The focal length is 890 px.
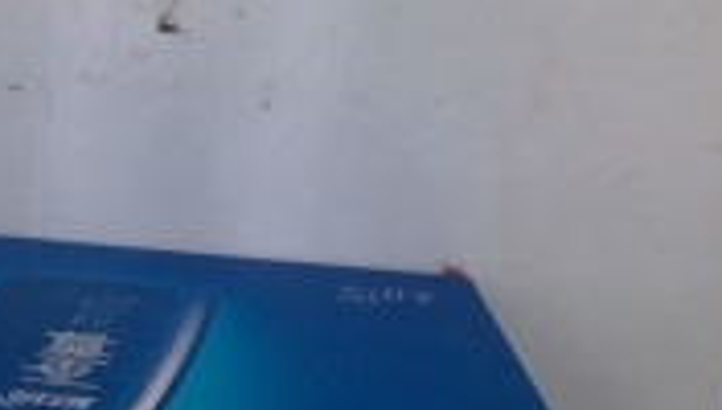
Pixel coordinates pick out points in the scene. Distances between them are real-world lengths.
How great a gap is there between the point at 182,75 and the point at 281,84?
1.35 inches

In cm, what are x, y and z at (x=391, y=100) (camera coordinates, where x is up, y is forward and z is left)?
(3.6, 31.9, -0.9)

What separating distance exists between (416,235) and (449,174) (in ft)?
0.083

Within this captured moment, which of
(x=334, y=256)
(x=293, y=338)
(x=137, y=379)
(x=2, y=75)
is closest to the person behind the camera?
(x=137, y=379)

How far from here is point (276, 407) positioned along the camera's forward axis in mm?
208

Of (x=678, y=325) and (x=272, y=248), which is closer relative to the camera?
(x=272, y=248)

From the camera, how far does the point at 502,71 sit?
1.051 ft

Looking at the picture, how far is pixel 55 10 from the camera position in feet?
0.982

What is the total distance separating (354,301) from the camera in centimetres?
29.3

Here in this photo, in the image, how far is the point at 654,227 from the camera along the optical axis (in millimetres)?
340

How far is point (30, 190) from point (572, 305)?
0.674ft

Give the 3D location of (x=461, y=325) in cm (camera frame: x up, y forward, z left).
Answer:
(-3.8, 28.4, -3.1)

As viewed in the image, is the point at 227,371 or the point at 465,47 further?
the point at 465,47

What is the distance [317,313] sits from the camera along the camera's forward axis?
0.277m

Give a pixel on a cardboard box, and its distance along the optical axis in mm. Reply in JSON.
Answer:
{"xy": [248, 391], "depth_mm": 214}

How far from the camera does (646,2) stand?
1.049ft

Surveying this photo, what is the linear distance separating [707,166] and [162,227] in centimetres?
19.7

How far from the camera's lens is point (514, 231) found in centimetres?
33.6
